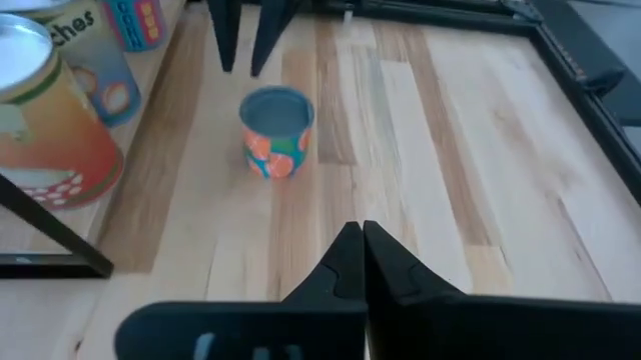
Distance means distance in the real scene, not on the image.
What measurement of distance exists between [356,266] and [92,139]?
0.206 meters

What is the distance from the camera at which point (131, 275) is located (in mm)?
244

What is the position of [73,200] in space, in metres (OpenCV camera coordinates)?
(-0.165, 0.011, 0.212)

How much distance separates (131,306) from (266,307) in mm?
250

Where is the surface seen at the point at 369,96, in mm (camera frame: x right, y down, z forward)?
(56, -106, 398)

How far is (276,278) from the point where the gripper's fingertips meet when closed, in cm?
16.7

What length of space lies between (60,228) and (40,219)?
1.7 centimetres

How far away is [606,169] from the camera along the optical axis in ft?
1.255

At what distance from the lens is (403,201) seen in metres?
0.318

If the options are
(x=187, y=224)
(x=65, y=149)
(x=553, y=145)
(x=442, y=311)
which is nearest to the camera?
(x=442, y=311)

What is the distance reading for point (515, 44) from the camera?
51.8 centimetres

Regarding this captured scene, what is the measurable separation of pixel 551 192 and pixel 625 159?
0.388ft

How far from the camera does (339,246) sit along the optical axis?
0.276 ft

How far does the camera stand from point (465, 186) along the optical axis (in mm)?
339

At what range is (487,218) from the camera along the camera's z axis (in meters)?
0.320

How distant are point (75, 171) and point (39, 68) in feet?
0.219

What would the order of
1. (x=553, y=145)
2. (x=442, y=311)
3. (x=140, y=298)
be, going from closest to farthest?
(x=442, y=311) < (x=140, y=298) < (x=553, y=145)

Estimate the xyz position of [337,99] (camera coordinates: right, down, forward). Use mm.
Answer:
(16, -100, 387)

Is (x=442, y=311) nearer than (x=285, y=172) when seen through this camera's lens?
Yes

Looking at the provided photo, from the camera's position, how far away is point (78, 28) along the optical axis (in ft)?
0.658

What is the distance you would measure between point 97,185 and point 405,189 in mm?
259

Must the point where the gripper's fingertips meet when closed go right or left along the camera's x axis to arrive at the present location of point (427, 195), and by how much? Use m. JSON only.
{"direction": "right", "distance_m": 0.094}

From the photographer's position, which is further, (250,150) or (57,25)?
(250,150)

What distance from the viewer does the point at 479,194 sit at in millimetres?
335

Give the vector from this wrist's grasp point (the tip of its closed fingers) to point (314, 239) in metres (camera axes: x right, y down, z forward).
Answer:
(-0.018, 0.030, 0.173)

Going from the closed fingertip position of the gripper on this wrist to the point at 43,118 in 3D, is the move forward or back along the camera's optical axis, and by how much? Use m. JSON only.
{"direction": "forward", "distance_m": 0.057}

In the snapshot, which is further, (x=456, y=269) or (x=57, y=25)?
(x=456, y=269)
